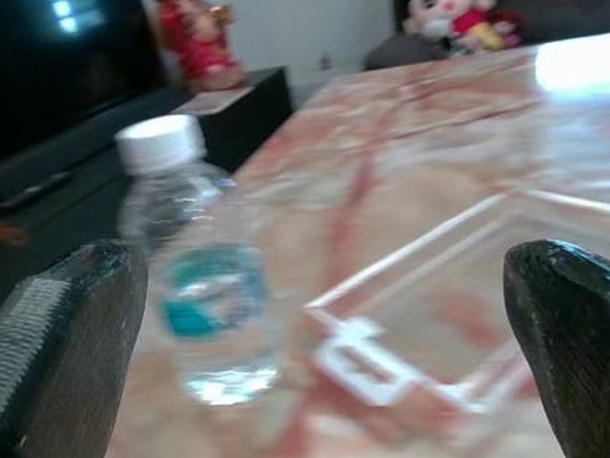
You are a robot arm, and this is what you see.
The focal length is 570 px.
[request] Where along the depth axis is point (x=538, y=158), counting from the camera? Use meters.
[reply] 0.463 m
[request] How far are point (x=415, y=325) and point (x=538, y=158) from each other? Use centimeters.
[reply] 23.5 cm
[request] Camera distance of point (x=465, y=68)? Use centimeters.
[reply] 79.9 cm
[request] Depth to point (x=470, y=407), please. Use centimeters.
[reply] 24.6 cm
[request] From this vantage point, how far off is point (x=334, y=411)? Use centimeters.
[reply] 26.0 cm
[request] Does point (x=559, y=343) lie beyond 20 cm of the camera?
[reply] no
